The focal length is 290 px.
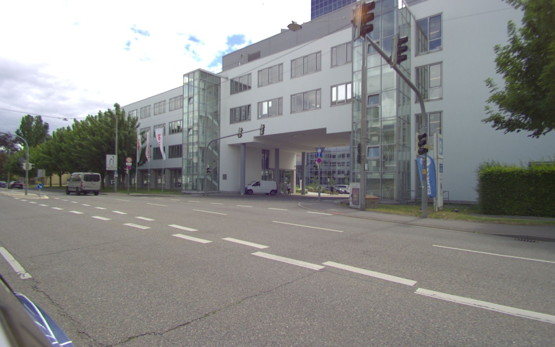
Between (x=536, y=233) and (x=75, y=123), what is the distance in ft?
201

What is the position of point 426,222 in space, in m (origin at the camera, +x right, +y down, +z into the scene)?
(4.87, 1.57, 9.64)

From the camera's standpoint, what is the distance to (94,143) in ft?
128

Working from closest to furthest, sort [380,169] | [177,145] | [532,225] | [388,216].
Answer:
[532,225] → [388,216] → [380,169] → [177,145]

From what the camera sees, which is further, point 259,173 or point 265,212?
point 259,173

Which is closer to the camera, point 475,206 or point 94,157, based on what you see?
point 475,206

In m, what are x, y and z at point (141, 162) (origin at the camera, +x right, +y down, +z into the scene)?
(-20.23, -1.62, 43.09)

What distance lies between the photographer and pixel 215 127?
3733cm

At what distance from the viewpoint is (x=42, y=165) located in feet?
193

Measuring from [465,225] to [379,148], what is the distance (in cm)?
1158

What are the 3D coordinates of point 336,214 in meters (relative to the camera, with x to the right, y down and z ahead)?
(2.41, 1.62, 11.92)

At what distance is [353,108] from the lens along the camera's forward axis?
26.5 metres

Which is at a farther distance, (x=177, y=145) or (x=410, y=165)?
(x=177, y=145)

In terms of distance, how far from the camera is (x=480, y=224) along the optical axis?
9321 mm

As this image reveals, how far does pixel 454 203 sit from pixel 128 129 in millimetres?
41400

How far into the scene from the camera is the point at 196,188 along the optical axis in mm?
37109

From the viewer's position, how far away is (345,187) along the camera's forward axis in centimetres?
6456

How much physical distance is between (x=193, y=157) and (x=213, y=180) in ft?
12.0

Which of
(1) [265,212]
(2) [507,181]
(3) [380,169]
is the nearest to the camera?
(1) [265,212]

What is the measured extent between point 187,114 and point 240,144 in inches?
304

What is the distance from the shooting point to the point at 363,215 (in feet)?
37.4

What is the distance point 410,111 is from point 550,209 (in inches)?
452

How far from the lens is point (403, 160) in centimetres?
2063
